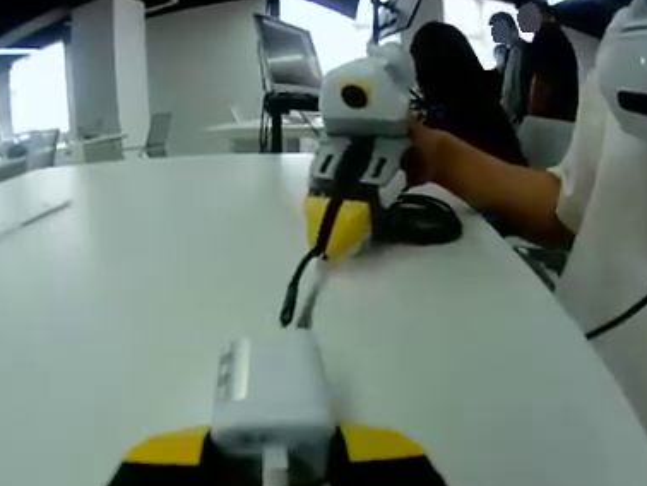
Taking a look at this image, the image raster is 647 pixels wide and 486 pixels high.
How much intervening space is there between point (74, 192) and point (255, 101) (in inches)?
170.96

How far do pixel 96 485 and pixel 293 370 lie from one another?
0.275ft

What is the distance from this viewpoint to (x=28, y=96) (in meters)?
4.035

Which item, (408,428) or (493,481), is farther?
(408,428)

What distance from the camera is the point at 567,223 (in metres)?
0.371

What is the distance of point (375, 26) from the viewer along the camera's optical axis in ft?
5.246

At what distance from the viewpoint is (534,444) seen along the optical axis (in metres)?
0.112

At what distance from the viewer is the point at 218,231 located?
33.1 centimetres

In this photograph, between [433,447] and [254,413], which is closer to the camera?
[254,413]

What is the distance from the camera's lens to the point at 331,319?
0.654 ft

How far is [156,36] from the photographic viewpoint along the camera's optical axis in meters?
4.198

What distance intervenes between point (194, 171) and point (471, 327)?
0.587 meters

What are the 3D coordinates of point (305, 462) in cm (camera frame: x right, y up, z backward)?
(-0.3, -6.5, -9.3)

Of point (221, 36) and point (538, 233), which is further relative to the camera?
point (221, 36)

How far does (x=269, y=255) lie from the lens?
11.02 inches

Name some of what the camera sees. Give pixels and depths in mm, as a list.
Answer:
- white charger adapter [267, 385]: 105 mm

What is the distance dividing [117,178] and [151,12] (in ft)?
16.994

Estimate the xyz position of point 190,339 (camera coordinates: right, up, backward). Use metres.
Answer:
(-0.069, -0.051, -0.175)
